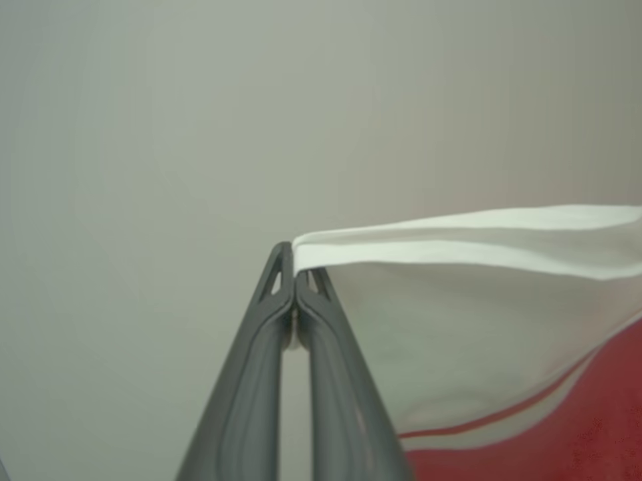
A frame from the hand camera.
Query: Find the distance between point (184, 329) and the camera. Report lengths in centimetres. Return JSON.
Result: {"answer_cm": 27.7}
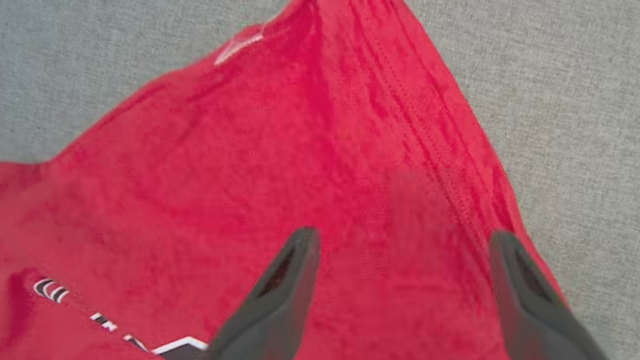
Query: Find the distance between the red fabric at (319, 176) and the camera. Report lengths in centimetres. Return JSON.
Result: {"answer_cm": 20.9}
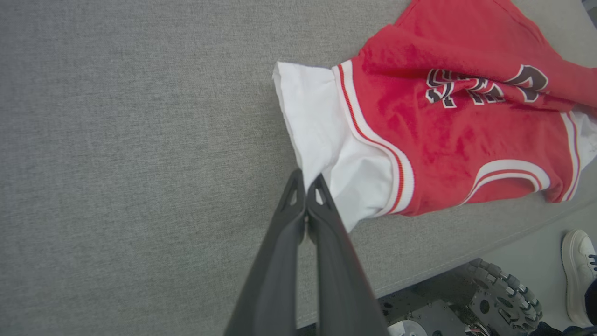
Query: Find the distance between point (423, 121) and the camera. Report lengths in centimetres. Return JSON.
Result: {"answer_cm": 19.6}
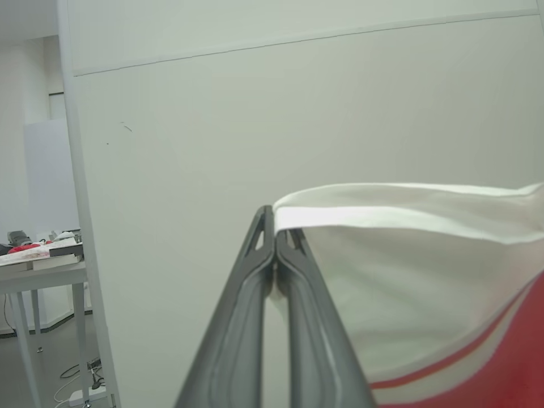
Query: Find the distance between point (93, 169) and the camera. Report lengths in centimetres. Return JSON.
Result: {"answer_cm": 57.1}
